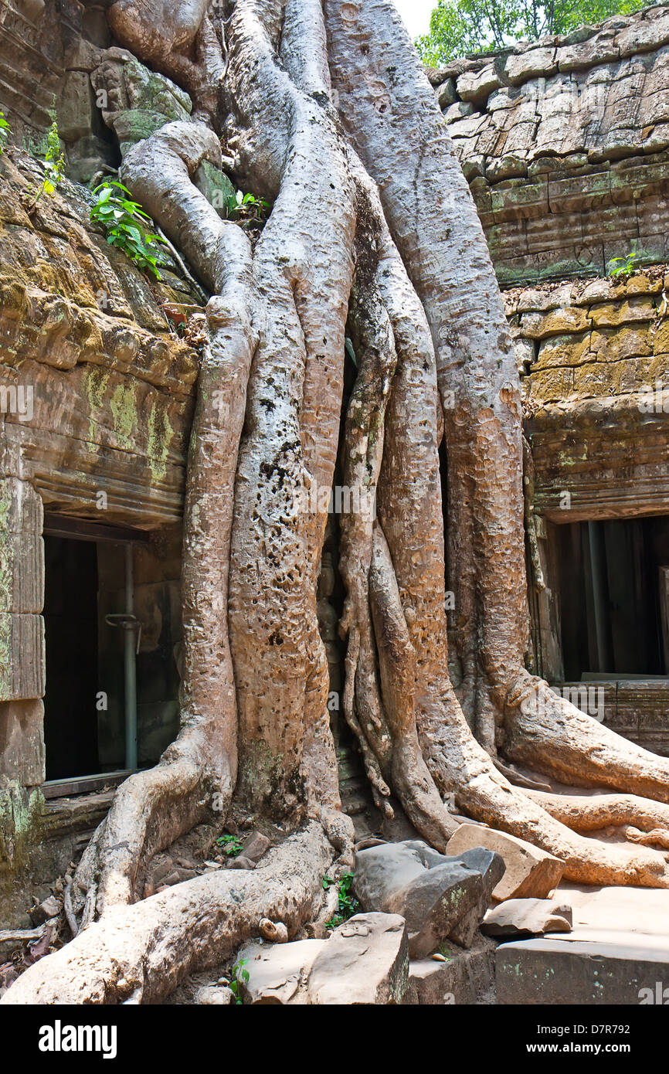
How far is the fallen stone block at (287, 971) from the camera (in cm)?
261.1
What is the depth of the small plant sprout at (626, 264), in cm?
623.4
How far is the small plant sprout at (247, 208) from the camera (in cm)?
494.5
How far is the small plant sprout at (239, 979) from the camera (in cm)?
264.3
